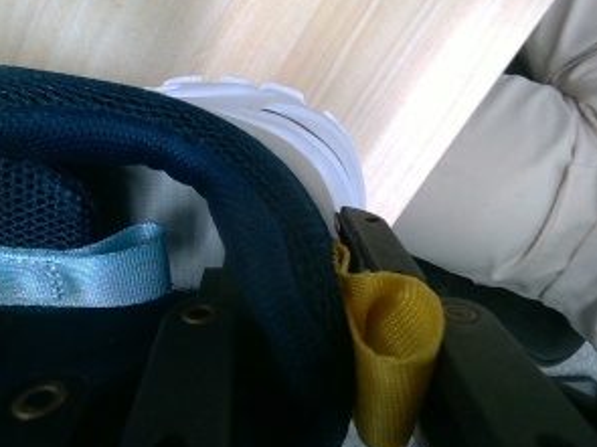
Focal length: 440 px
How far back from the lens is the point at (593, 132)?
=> About 38.5 centimetres.
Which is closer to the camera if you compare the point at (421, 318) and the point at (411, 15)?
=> The point at (421, 318).
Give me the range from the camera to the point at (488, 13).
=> About 24.5 centimetres.
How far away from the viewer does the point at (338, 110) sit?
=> About 24.3 centimetres.
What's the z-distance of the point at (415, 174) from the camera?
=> About 26.5 centimetres.
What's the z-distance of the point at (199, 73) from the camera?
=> About 22.2 centimetres.
